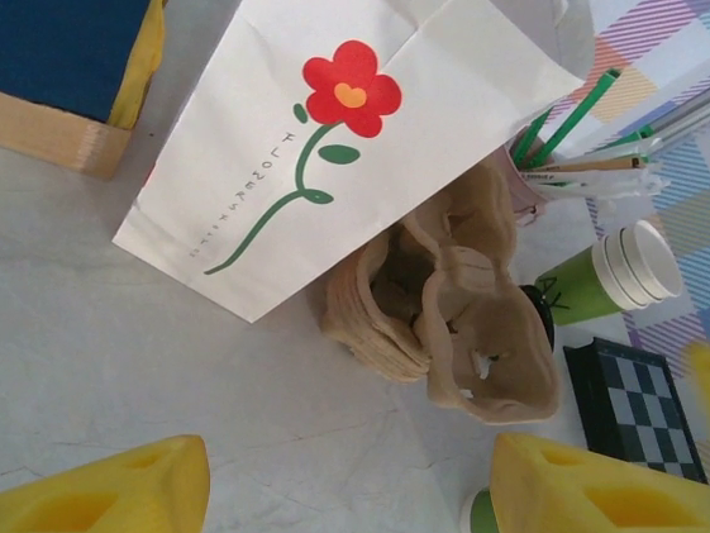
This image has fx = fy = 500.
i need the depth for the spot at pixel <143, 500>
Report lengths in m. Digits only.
0.065

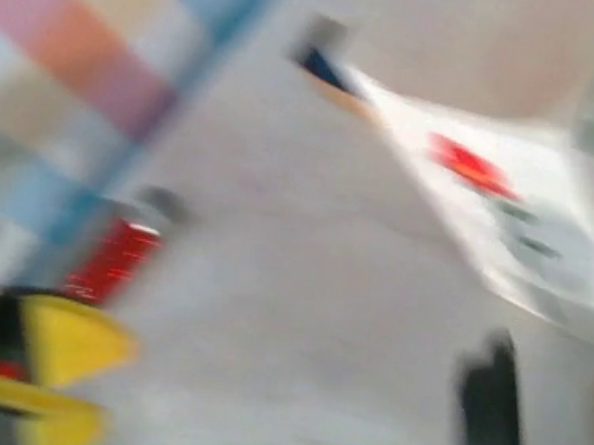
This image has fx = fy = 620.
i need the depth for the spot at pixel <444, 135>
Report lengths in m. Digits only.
0.262

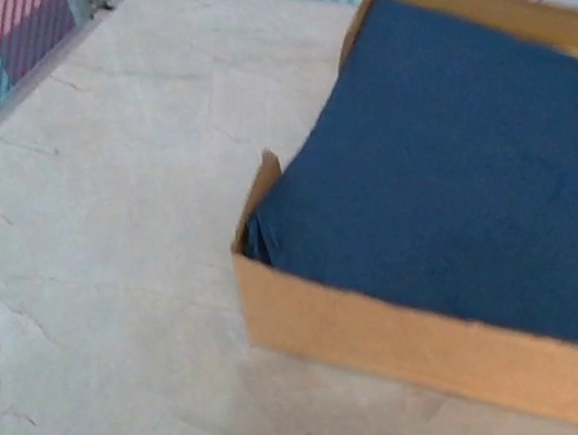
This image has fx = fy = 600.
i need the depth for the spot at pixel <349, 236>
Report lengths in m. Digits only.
0.226

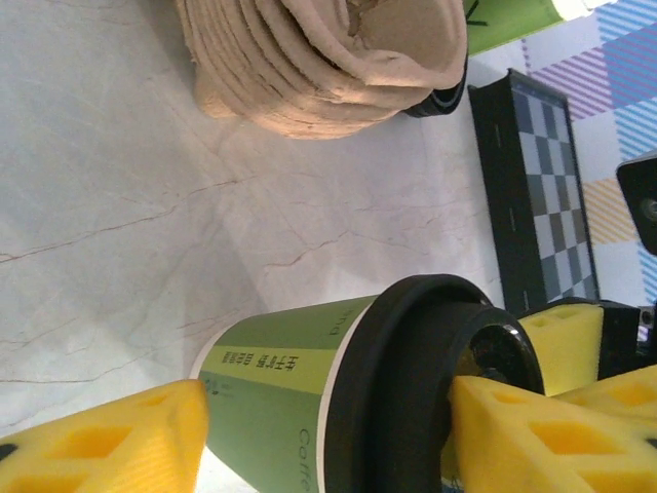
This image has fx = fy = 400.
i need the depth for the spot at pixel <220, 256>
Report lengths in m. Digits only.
0.190

